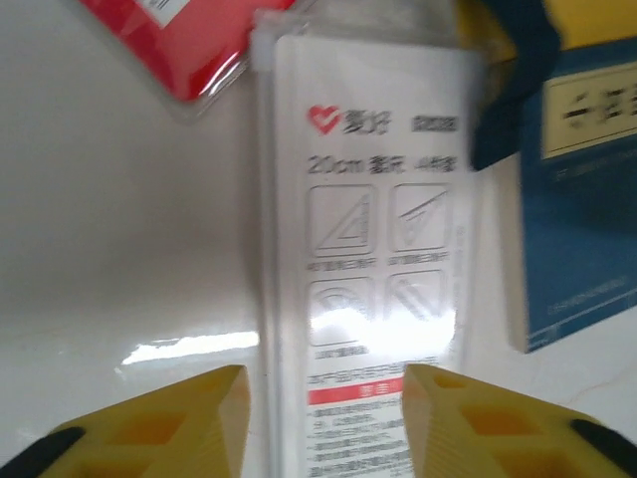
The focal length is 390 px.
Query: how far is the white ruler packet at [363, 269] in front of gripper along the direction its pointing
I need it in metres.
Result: Roughly 0.056 m.
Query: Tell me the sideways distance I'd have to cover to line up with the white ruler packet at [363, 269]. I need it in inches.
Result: Right by 0.6 in.
